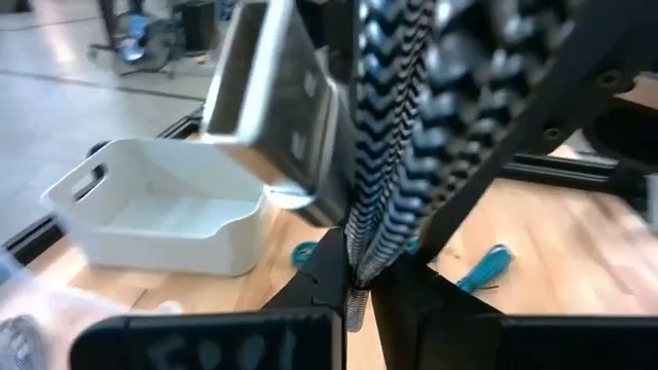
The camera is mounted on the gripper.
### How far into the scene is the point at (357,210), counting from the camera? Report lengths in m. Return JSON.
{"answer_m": 0.071}

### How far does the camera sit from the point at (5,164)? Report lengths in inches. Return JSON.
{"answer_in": 73.9}

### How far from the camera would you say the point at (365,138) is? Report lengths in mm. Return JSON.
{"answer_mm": 59}

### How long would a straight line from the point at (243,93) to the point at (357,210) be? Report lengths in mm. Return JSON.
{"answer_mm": 37}

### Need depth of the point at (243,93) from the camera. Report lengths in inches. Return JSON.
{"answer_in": 1.7}

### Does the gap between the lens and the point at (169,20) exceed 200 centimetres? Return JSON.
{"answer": true}

